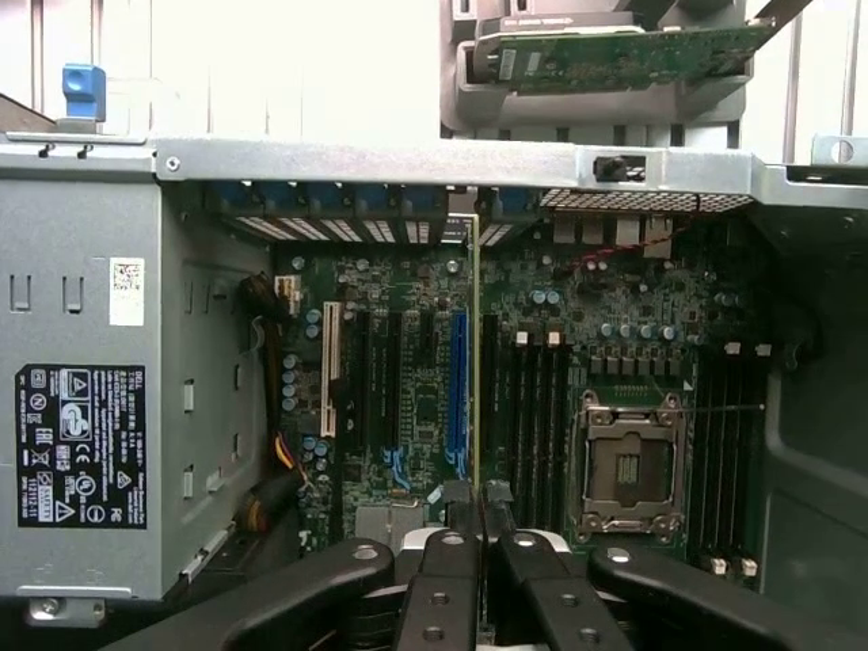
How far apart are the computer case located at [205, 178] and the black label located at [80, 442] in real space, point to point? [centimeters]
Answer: around 11.3 centimeters
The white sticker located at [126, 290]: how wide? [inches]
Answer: around 0.5 inches
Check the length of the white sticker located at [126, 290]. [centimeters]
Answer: around 2.6 centimeters
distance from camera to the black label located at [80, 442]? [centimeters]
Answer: around 20.4 centimeters
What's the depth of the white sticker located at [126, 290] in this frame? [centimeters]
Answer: around 20.2 centimeters
